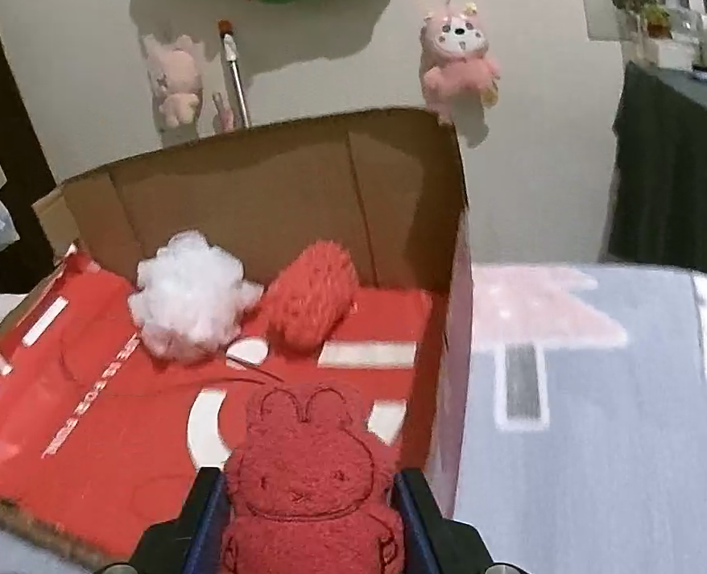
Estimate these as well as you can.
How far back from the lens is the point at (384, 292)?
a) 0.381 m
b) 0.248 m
a)
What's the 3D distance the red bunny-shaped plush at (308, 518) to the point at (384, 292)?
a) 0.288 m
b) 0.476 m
a)
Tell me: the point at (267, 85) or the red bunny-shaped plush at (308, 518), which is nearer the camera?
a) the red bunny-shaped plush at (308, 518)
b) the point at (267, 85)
a)
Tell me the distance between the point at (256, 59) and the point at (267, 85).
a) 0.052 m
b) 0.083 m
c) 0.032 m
b)
